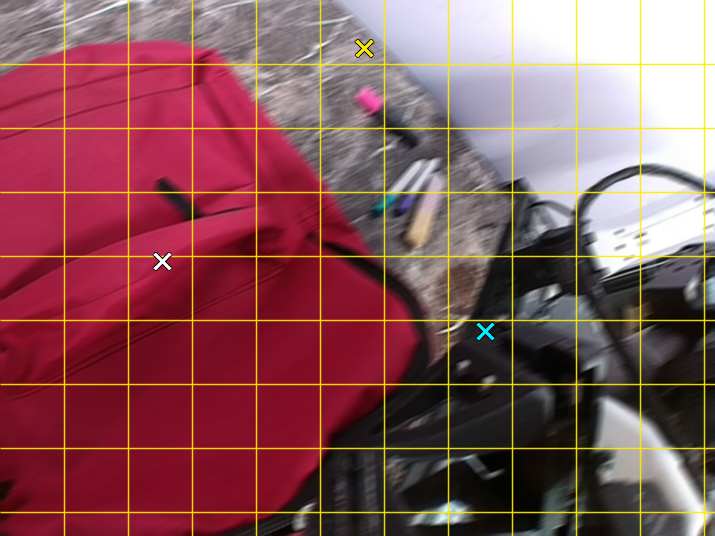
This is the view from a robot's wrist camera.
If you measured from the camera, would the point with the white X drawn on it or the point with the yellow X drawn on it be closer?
the point with the white X drawn on it
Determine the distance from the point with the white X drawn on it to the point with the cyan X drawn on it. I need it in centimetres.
39.8 centimetres
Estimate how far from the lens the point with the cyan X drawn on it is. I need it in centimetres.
47.3 centimetres
